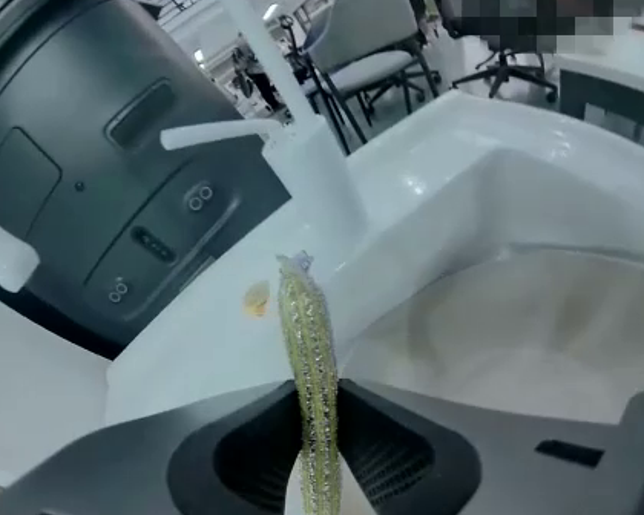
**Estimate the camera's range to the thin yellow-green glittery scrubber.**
8.5 cm.

